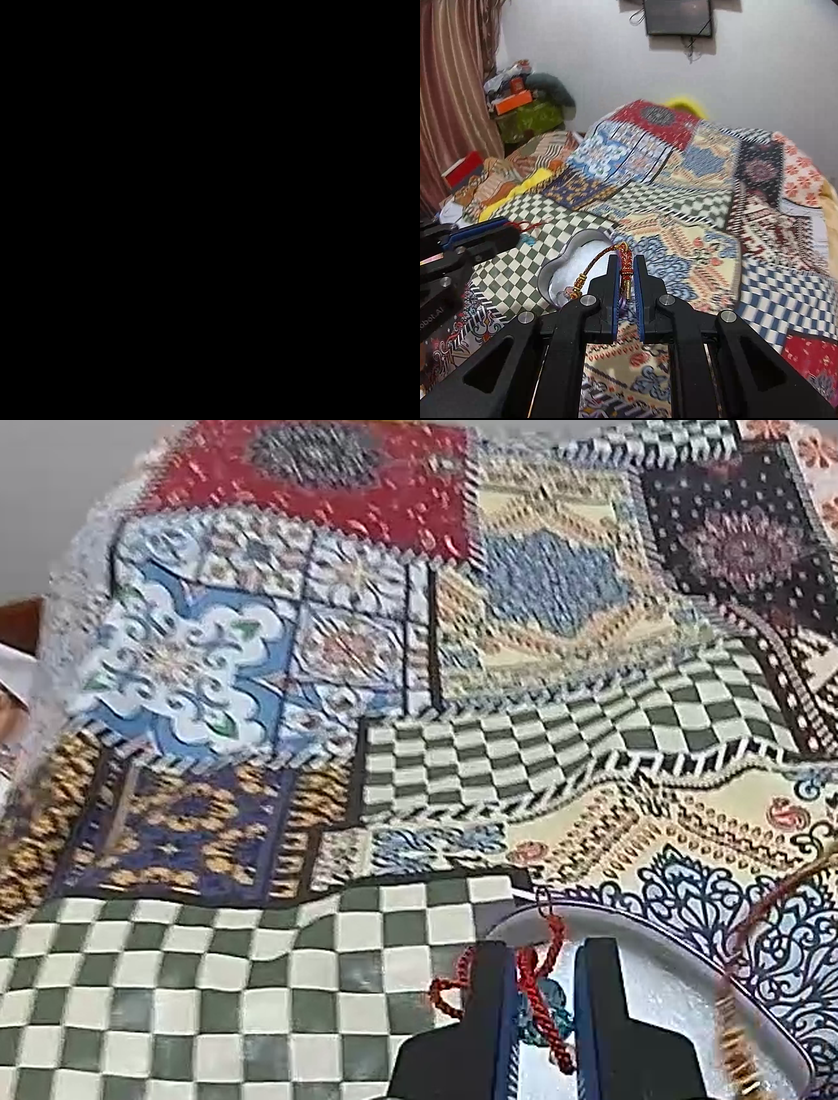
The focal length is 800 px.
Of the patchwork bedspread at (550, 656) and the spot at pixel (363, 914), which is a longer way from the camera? the patchwork bedspread at (550, 656)
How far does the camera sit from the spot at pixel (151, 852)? 0.307m
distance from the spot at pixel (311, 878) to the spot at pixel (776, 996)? 0.169m
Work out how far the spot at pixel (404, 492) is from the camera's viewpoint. 0.590m
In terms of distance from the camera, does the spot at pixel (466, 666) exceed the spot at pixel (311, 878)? yes
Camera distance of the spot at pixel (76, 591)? 0.497m
